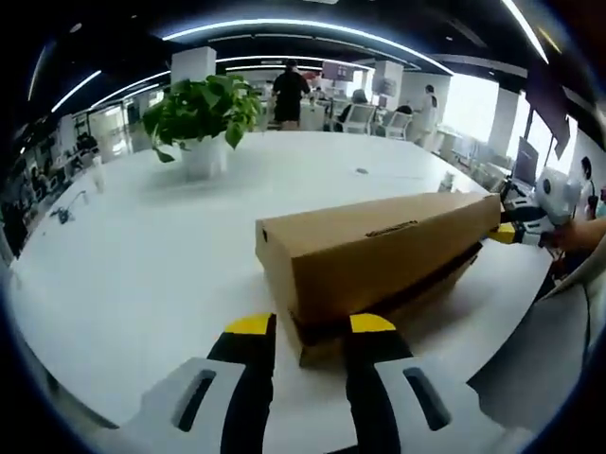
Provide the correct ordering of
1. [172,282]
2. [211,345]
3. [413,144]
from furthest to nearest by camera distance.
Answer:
[413,144], [172,282], [211,345]

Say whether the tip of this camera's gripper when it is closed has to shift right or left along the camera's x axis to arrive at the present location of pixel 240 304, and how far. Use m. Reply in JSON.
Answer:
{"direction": "left", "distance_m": 0.086}

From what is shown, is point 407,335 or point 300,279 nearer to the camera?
point 300,279

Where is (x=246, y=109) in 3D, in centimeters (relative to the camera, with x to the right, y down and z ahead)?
(-18.4, -33.6, 48.8)

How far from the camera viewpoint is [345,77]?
2696 mm

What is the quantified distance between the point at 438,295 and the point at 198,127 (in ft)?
1.94

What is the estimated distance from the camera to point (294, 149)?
737 mm

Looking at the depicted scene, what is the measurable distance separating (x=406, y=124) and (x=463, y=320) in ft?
11.56

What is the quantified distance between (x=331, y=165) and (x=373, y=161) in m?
0.19

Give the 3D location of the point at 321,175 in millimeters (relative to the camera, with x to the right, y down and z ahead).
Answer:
(32, -141, 554)

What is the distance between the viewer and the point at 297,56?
458.6cm

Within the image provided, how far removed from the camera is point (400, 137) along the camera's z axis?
3006 millimetres

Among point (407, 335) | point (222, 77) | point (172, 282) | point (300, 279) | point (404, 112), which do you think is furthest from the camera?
point (404, 112)

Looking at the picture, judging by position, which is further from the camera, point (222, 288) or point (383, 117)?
point (383, 117)

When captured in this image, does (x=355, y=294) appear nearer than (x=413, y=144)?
Yes

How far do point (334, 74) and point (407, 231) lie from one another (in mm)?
3566

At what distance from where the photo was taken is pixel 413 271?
0.12m

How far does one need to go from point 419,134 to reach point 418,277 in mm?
3928

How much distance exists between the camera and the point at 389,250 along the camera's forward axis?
10.3 cm

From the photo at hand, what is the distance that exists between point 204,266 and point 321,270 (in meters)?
0.25

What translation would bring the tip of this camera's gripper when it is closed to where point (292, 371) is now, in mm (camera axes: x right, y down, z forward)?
(-17, 105, 47)

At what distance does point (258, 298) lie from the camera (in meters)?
0.24

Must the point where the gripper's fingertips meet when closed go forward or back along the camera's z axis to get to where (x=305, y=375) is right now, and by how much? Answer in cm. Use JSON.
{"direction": "forward", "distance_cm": 4.4}

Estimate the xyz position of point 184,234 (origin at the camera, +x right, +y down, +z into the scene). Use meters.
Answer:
(-0.237, 0.017, 0.323)

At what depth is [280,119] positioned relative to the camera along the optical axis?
252.3 centimetres

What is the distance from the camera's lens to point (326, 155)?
2.307 feet

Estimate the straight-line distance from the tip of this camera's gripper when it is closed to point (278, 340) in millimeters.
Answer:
116
